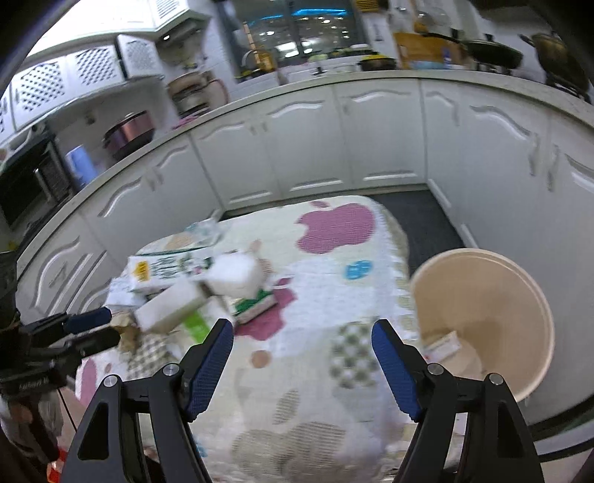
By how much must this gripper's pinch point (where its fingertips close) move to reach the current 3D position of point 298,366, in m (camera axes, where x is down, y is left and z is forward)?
(0.061, 0.001, 0.074)

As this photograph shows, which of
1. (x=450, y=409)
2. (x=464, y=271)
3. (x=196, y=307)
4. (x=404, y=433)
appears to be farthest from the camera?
(x=464, y=271)

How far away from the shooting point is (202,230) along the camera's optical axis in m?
0.39

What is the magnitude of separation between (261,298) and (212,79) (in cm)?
196.1

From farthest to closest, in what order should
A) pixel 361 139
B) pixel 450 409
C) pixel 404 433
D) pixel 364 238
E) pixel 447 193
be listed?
pixel 361 139 > pixel 447 193 > pixel 364 238 > pixel 404 433 > pixel 450 409

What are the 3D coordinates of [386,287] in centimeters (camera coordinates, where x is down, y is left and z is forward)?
(2.6, -9.7, 24.0)

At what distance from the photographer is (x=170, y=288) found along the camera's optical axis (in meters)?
0.24

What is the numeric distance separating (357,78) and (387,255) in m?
1.11

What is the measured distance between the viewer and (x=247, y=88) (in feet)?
4.48

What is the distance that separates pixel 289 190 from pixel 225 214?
1.699 ft

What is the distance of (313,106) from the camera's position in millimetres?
1008

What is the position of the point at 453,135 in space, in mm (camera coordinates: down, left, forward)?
(-530, -638, 671)

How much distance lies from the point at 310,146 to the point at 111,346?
1303 millimetres

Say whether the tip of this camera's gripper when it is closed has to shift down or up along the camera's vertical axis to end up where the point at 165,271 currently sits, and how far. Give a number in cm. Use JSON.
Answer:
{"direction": "up", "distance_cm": 2.7}

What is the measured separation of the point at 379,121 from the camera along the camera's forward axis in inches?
39.68

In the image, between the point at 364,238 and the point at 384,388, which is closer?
the point at 384,388

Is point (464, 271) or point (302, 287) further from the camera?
point (464, 271)

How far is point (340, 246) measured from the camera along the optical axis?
30.7 centimetres

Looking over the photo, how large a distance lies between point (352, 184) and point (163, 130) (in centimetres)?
153.7

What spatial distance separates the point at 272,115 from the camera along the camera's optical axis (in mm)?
1069

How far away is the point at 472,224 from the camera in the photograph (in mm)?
700

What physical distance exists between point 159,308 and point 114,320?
0.11 metres

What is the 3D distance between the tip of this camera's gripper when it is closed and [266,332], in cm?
12.4

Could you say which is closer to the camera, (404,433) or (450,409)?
(450,409)

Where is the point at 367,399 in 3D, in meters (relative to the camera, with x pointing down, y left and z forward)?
(0.114, -0.058, 0.163)

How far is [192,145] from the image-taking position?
3.970 ft

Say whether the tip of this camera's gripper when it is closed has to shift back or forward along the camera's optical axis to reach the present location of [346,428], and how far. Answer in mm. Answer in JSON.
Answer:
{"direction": "forward", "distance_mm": 20}
